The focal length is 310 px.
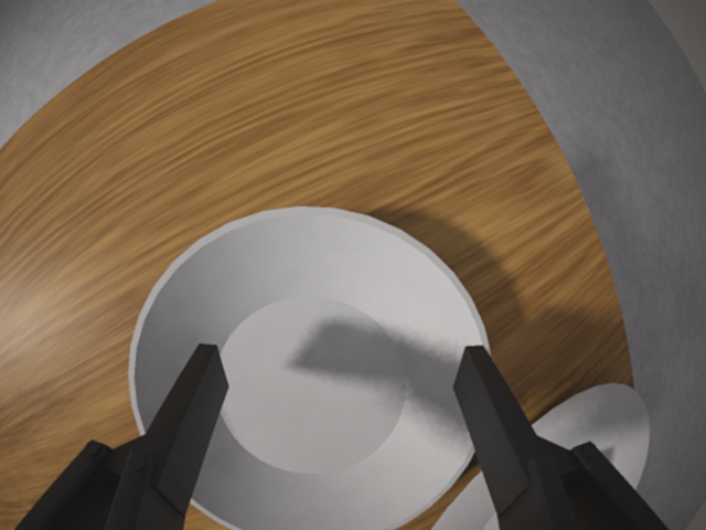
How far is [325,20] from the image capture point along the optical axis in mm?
146

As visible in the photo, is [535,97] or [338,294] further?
[535,97]

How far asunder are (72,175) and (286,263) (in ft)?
0.457

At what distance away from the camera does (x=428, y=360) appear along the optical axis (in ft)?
0.427

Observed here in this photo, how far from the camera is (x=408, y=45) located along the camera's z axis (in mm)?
151

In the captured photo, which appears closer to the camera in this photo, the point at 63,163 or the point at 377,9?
the point at 63,163

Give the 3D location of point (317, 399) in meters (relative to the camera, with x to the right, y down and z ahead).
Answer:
(-0.015, 0.058, 0.128)

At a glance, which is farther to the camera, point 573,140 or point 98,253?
point 573,140

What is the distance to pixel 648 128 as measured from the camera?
1077mm

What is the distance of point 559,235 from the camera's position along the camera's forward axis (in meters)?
0.155

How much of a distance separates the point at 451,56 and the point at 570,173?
10.3 centimetres

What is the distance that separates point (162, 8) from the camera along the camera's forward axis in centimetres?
78.0

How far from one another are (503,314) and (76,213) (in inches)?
9.11

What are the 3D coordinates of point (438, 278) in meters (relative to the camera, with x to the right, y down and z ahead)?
(0.033, 0.005, 0.120)

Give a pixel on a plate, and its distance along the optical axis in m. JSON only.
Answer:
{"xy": [316, 369], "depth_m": 0.129}

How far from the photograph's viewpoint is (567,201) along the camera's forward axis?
158mm

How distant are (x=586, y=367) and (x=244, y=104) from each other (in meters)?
0.248

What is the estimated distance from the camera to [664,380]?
0.987 meters
